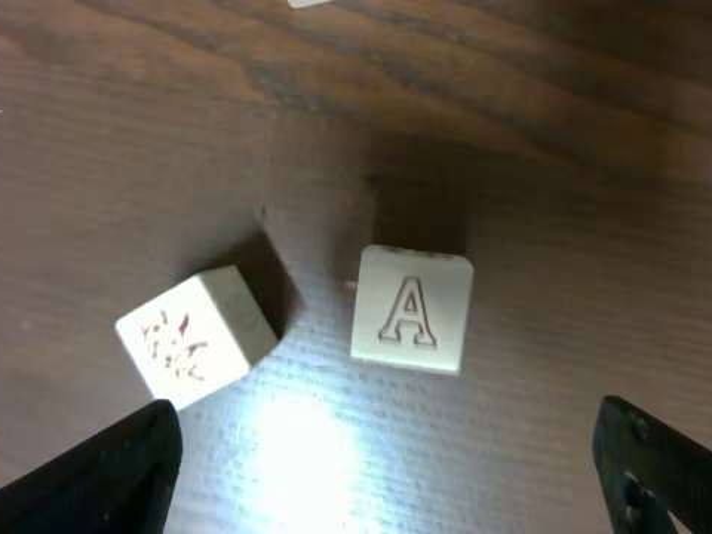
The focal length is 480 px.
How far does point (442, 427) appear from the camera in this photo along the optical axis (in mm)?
160

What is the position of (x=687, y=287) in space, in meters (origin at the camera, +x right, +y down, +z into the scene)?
(0.105, 0.006, 0.147)

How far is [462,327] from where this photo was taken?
0.420 feet

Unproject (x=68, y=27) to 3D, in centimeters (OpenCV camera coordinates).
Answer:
(-9.6, -8.0, 16.4)

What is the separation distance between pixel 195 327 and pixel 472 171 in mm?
96

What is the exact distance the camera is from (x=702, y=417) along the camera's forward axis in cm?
15.0

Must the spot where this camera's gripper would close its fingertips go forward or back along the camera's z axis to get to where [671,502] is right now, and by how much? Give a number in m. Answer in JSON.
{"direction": "back", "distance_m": 0.019}

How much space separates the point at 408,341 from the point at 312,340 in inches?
1.72

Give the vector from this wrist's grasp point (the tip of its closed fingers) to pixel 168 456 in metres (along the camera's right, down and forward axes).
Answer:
(-0.043, 0.005, 0.007)

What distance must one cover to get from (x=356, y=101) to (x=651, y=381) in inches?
5.18

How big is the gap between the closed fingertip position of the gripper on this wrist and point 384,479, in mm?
79

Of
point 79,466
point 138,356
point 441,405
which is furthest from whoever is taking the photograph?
point 441,405

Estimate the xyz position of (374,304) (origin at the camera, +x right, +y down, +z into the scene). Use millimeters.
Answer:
(5, 10, 130)

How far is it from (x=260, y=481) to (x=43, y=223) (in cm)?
11.7

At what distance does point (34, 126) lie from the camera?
168 mm

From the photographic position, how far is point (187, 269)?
0.166 m

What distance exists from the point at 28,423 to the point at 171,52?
14.0cm

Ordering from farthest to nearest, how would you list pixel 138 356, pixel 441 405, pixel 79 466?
pixel 441 405, pixel 138 356, pixel 79 466

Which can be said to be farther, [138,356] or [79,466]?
[138,356]

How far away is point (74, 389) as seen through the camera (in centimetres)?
17.4

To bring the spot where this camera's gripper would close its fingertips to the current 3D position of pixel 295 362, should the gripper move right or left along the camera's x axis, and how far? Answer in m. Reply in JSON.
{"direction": "left", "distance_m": 0.024}

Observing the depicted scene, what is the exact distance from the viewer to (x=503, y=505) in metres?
0.159

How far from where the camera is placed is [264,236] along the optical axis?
0.530ft

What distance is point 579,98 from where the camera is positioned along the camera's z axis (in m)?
0.147

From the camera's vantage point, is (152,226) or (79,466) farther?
(152,226)

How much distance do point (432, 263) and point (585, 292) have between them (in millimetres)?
59
